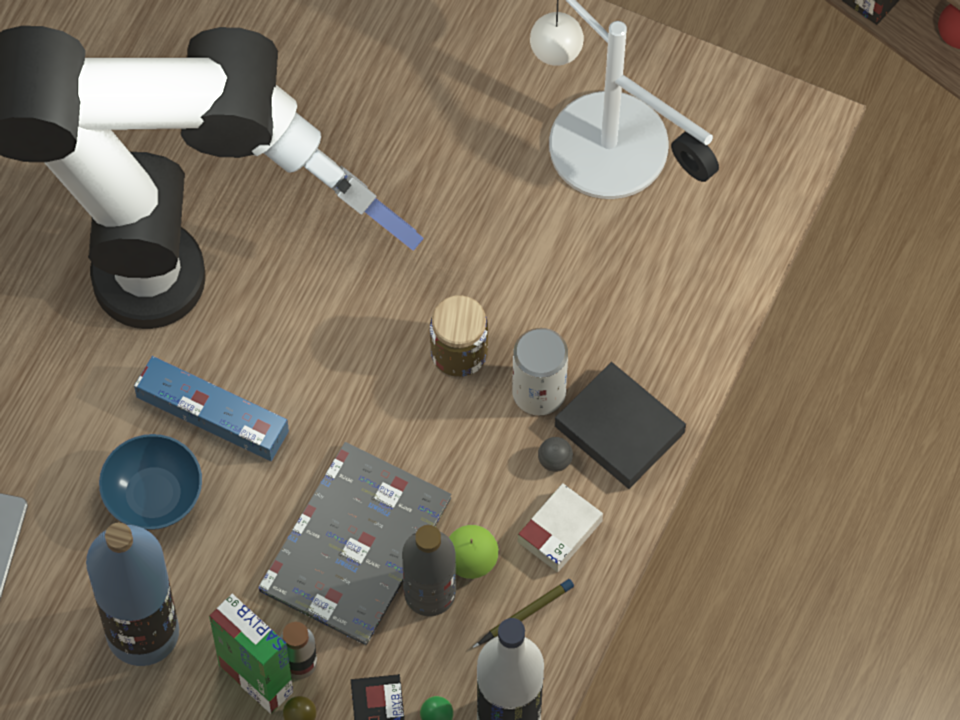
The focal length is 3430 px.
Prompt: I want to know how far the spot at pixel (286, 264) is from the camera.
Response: Approximately 4.31 m

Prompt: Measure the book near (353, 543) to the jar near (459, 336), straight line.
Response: Approximately 0.28 m

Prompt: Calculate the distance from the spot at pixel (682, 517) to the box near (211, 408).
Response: Approximately 0.92 m

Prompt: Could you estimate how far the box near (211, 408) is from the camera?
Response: Approximately 4.19 m

